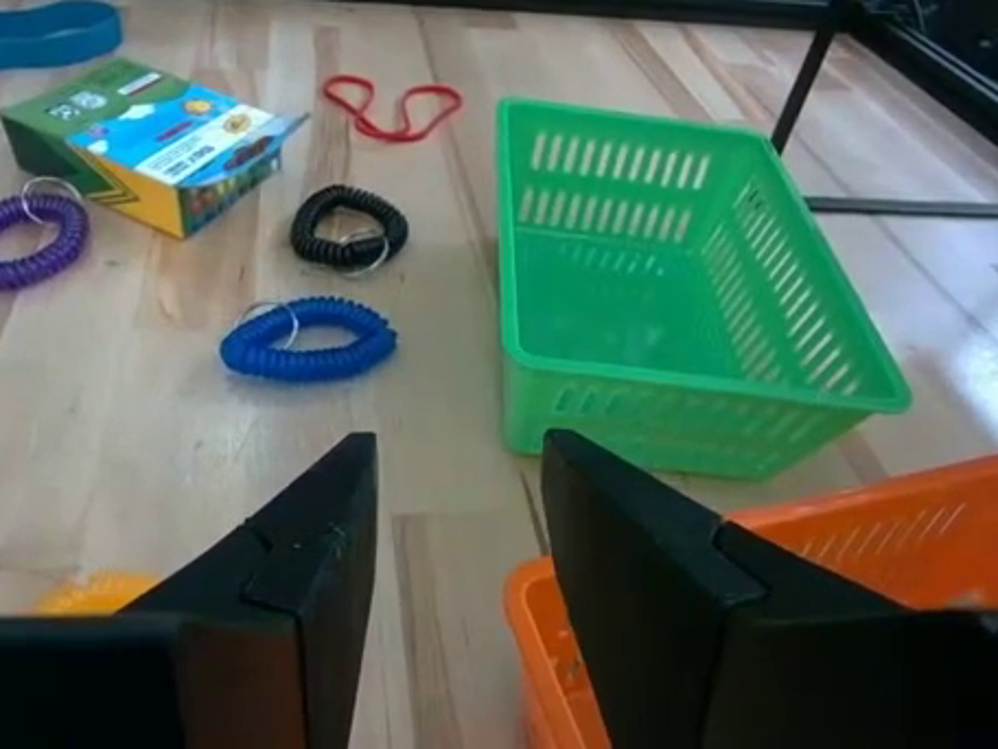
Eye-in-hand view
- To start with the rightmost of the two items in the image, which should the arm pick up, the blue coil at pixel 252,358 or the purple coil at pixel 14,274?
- the blue coil
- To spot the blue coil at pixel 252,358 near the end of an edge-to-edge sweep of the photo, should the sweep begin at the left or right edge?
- right
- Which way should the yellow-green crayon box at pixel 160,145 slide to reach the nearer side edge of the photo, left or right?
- left
